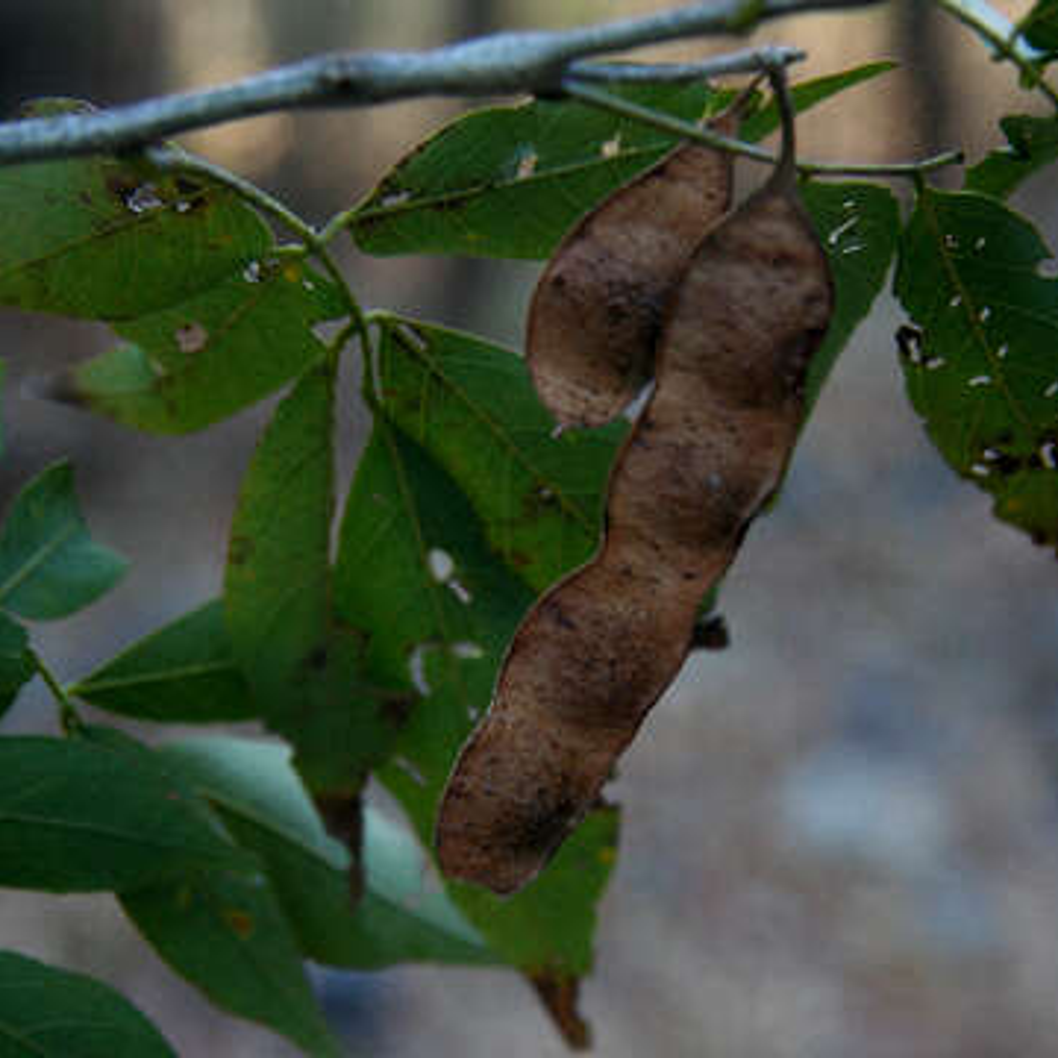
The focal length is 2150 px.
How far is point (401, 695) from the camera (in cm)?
33.2
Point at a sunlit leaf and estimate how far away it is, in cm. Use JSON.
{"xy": [539, 168], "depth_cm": 29.9}
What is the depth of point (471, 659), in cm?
32.9
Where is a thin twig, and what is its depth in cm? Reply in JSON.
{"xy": [742, 145], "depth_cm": 26.3}
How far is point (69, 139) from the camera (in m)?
0.249
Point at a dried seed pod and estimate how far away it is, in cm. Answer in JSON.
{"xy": [650, 536], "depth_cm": 26.5}
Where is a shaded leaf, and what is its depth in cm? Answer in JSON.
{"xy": [451, 680], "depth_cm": 33.2}
